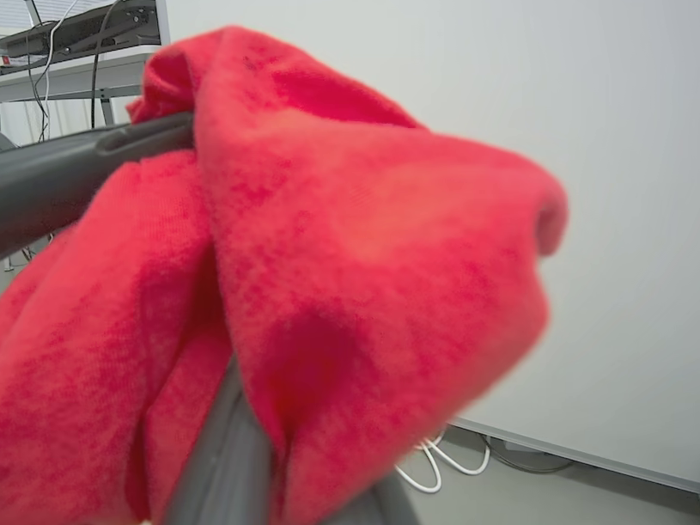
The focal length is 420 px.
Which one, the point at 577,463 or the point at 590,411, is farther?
the point at 577,463

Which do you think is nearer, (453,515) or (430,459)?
(453,515)

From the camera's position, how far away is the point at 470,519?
2.251ft

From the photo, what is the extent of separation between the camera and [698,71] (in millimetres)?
513

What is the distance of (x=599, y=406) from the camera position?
2.243 ft

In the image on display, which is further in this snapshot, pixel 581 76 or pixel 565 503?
pixel 565 503

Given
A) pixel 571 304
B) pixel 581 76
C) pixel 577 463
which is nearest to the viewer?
pixel 581 76

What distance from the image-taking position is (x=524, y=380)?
28.17 inches

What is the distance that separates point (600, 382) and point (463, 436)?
290 mm

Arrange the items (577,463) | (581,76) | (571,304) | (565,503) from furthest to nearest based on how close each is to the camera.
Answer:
(577,463)
(565,503)
(571,304)
(581,76)

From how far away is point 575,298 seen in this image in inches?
25.44

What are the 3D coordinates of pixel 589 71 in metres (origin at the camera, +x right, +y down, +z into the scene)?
(0.293, -0.235, 0.552)

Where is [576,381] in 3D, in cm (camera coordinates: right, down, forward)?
(34.6, 18.3, 68.5)

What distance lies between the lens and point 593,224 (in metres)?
0.607

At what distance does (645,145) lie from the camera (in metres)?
0.556

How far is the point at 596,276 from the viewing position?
62.6 cm

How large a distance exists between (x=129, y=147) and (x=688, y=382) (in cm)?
76.8

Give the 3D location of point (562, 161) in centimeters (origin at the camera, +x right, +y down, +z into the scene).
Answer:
(28.0, -13.5, 59.7)

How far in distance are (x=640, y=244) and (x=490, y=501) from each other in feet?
1.523

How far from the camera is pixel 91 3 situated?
988 mm

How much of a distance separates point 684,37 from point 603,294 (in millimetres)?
324

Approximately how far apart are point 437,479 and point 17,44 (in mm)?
1544

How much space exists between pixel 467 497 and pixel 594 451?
21.6 cm
